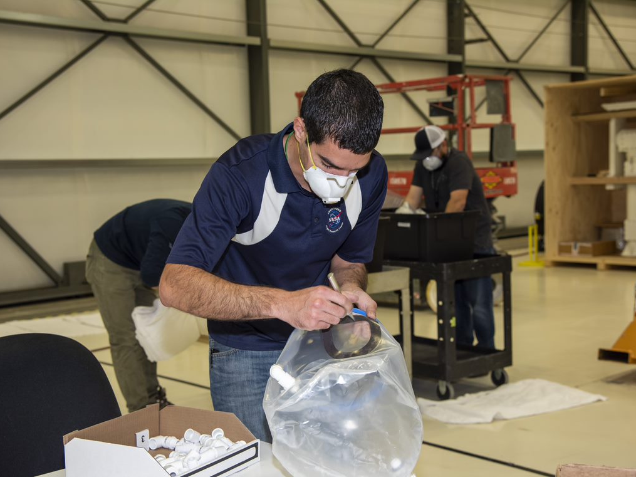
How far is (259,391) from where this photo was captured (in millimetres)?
2161

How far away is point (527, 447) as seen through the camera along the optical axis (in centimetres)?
355

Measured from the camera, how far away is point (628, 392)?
173 inches

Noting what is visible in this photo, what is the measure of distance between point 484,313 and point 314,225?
9.96ft

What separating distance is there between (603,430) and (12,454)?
2.99 metres

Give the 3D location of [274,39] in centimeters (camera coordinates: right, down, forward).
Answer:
(-56, -257, 959)

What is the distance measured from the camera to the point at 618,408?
4.10m

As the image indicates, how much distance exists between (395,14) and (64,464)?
10355 mm

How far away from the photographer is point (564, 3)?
536 inches

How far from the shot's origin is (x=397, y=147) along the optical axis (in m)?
11.2

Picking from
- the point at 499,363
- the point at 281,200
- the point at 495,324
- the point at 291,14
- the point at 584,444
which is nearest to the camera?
the point at 281,200

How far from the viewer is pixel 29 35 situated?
772cm

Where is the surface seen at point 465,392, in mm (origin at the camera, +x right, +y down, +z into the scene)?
(891, 933, 4504)

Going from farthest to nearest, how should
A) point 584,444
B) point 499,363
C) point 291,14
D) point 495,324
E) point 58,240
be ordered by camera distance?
point 291,14
point 58,240
point 495,324
point 499,363
point 584,444

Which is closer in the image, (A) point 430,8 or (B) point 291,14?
(B) point 291,14

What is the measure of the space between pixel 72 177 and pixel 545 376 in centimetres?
558

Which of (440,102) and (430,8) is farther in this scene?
(430,8)

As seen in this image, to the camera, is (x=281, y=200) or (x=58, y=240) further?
(x=58, y=240)

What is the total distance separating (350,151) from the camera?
5.65 feet

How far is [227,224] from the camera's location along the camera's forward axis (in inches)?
71.0

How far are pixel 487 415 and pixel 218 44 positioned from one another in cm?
662

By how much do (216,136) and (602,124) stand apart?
507cm

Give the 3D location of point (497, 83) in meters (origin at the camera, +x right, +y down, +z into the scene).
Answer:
(2.09, -1.81, 8.70)
